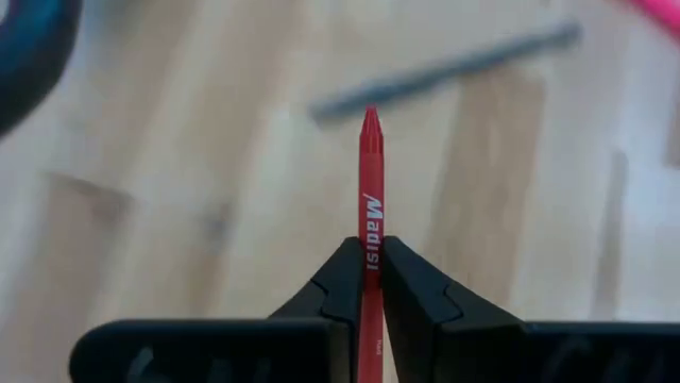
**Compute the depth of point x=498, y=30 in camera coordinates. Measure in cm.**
~18.1 centimetres.

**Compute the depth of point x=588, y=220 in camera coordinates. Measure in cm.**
~17.5 centimetres.

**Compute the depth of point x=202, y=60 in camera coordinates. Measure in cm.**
~16.0 centimetres.

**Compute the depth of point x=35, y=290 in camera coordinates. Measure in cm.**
~14.0 centimetres.

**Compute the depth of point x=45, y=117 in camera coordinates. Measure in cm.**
~14.8 centimetres.

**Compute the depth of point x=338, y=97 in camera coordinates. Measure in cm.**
~16.6 centimetres.

